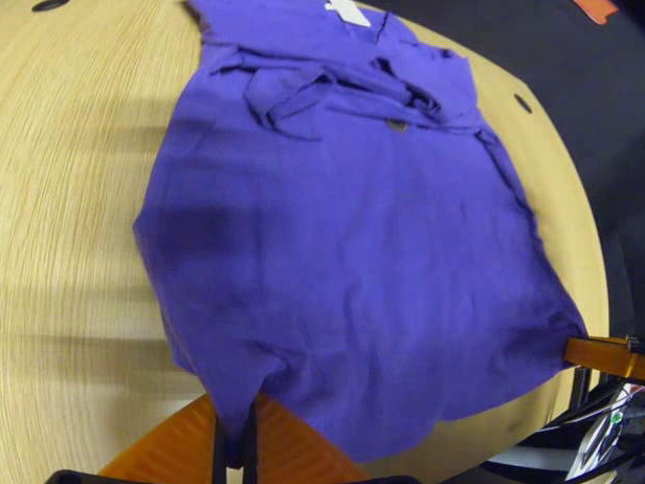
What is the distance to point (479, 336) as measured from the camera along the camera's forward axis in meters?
0.28

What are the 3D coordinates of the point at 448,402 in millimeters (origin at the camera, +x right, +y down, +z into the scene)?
(119, 148, 244)

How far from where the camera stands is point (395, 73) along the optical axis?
1.129 ft

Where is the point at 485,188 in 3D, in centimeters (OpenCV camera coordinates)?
(19.6, -7.3, 35.9)

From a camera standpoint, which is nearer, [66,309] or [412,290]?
[66,309]

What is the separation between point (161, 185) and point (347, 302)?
0.17 metres

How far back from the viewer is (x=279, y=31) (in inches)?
12.18

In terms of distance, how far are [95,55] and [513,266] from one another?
51.4 centimetres

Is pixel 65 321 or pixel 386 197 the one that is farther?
pixel 386 197

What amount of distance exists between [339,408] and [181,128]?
0.887 ft

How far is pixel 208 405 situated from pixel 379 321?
0.509 feet

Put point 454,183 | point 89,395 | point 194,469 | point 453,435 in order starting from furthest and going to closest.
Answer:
point 454,183, point 453,435, point 89,395, point 194,469

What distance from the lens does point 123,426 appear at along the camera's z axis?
0.15 metres

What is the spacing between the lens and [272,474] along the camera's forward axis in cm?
7.7

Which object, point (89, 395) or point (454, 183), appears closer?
point (89, 395)

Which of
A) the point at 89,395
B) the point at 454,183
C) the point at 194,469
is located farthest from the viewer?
the point at 454,183

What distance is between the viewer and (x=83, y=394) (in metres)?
0.15

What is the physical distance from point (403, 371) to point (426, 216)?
0.509ft

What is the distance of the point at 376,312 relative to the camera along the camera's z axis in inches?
9.70

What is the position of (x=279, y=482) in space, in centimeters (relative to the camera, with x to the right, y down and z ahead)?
(-0.7, 7.7, 7.2)

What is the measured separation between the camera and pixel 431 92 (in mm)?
350

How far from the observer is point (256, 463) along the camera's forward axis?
8.2 centimetres

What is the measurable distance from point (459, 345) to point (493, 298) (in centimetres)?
7.2
